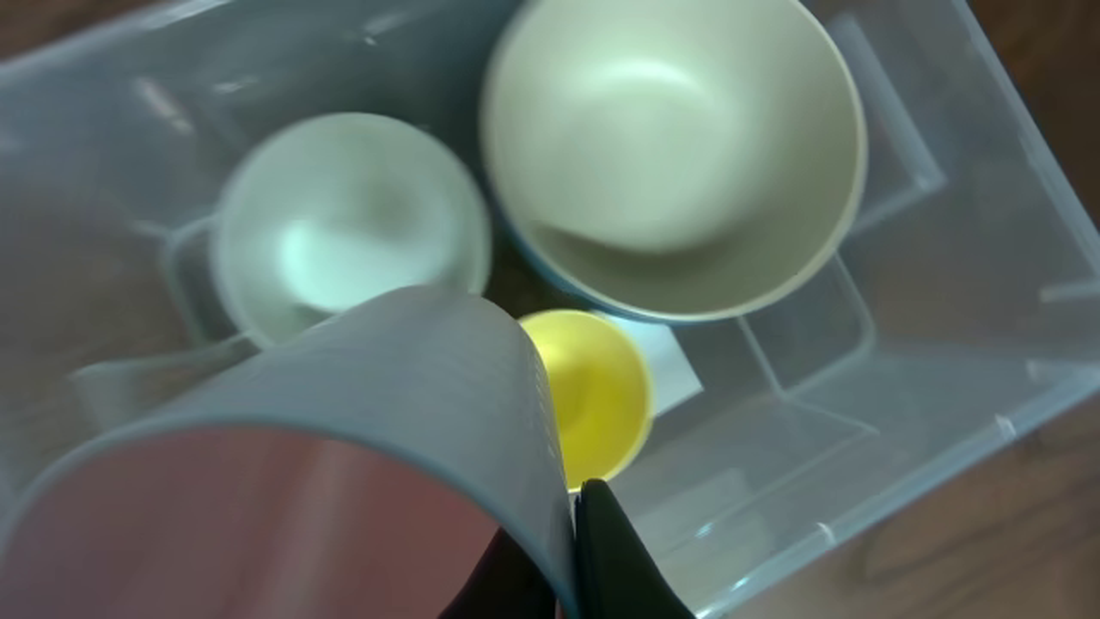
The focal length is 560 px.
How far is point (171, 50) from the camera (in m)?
0.198
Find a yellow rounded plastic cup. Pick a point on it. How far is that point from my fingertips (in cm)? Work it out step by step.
Where the fingertips would meet: pixel (548, 508), depth ≈ 9.5 cm
Yellow rounded plastic cup: pixel (597, 375), depth ≈ 26.8 cm
Forward = object depth - fingertip depth = 26.8 - 9.5 = 17.3 cm
Right of the fingertips ≈ 2.2 cm
Down from the fingertips ≈ -0.3 cm
Distance = sqrt(forward^2 + right^2 + down^2) = sqrt(17.3^2 + 2.2^2 + (-0.3)^2) = 17.4 cm
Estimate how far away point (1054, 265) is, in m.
0.228
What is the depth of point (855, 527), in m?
0.193
